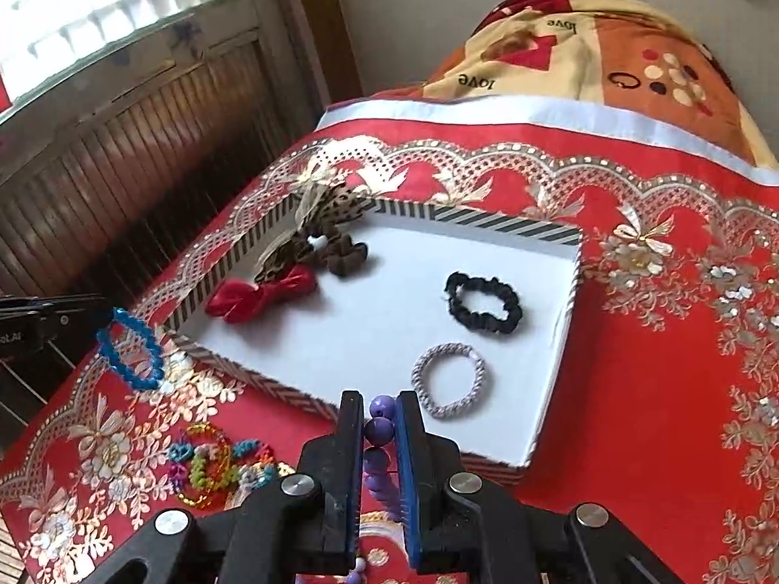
Suppose each object is pasted where the other one was. Is the red bow now to the right or left of the black scrunchie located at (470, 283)? Answer: right
If the arm on the image's left takes whichever of the two is further left, which does it take, the red bow or the black scrunchie? Answer: the red bow
